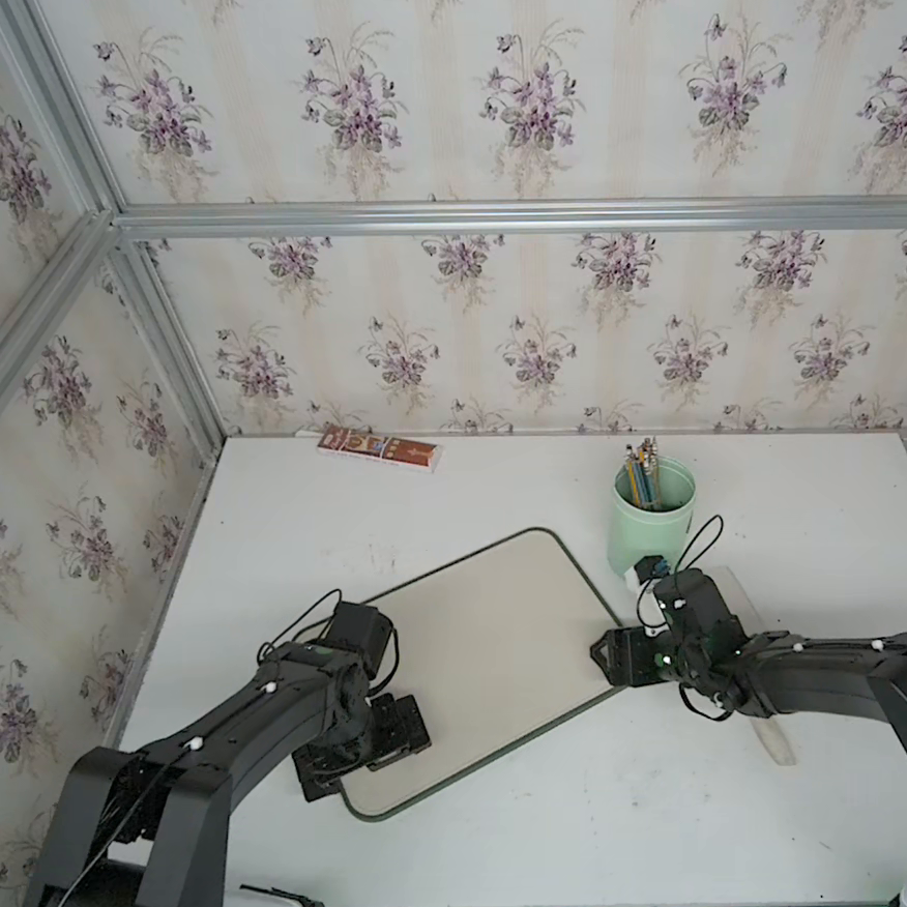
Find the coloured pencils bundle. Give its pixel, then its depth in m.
(642, 465), 0.953 m
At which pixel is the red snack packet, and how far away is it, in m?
(395, 450), 1.200 m
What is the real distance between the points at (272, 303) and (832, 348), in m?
0.839
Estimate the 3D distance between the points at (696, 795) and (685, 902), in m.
0.114
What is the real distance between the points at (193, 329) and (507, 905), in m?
0.907
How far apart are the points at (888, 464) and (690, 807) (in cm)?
66.1
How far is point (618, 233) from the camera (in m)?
1.036
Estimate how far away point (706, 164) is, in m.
0.954
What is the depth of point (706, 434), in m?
1.278
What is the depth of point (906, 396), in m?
1.231
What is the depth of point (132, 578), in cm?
103.3
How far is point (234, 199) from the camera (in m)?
0.976
